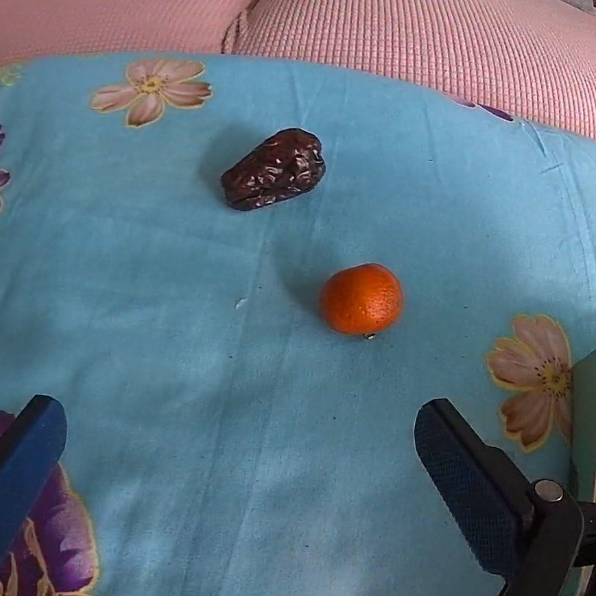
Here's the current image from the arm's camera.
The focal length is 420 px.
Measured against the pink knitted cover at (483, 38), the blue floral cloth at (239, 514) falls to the left in the image.
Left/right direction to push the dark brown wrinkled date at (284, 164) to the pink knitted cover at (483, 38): right.
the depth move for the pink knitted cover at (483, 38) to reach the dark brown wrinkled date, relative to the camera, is closer
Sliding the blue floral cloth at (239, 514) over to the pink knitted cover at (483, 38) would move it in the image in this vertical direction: up.
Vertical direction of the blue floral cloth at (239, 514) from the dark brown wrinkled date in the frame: down
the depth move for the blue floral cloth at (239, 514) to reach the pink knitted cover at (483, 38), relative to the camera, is farther
